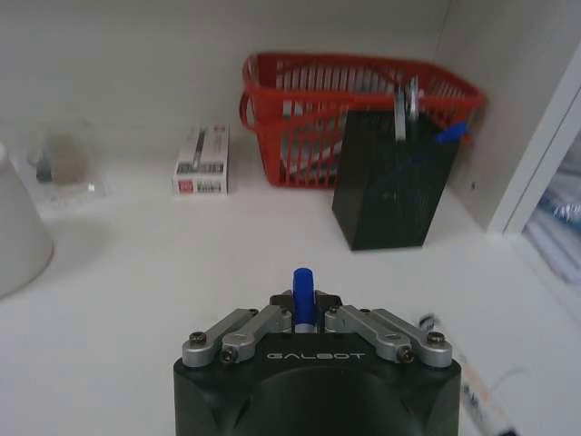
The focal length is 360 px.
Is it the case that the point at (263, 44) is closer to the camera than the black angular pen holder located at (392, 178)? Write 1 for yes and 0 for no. 0
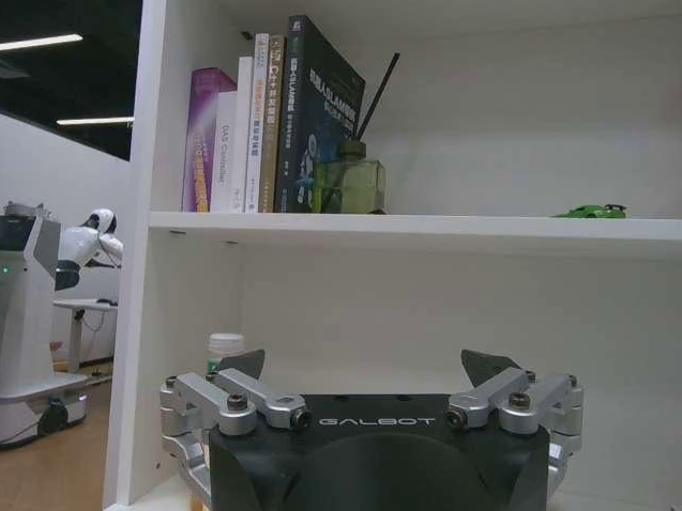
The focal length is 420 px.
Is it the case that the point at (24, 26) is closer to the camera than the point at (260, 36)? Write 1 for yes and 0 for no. 0
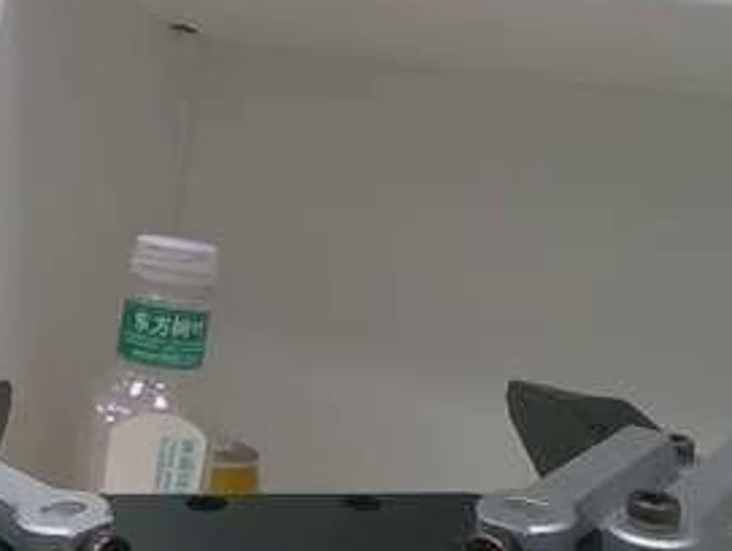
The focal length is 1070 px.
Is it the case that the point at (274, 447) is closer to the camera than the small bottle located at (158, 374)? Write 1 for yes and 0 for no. 0
